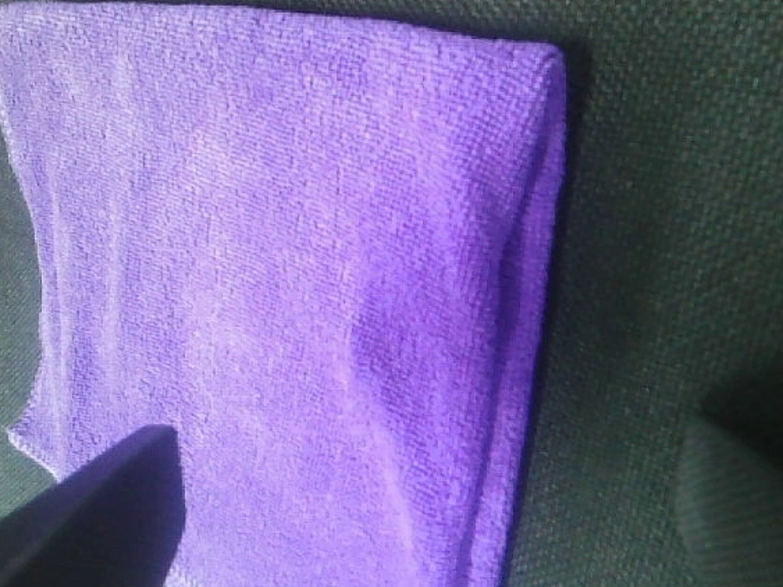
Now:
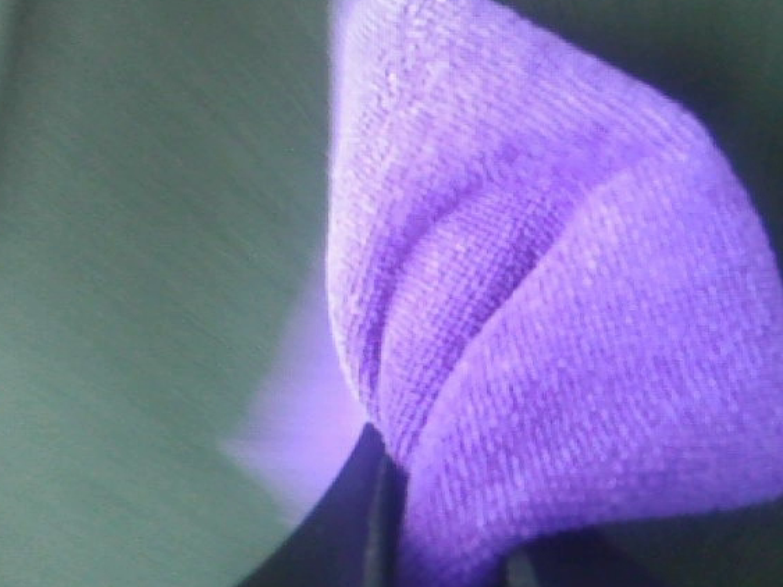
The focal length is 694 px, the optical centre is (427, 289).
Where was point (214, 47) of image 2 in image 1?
out of view
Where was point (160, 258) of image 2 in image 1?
out of view
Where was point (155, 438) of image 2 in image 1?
out of view
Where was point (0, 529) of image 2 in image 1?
out of view
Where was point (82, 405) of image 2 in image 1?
out of view
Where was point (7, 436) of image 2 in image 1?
out of view
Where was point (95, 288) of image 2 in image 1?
out of view
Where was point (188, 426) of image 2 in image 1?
[2, 448]
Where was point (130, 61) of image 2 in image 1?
out of view
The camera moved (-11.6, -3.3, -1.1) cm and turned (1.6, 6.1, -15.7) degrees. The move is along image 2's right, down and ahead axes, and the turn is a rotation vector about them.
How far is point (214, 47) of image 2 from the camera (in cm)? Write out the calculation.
Same point in image 1: out of view, so can't triangulate
Estimated depth ≈ 25.2 cm
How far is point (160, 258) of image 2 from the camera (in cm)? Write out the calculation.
Same point in image 1: out of view, so can't triangulate
Estimated depth ≈ 26.7 cm
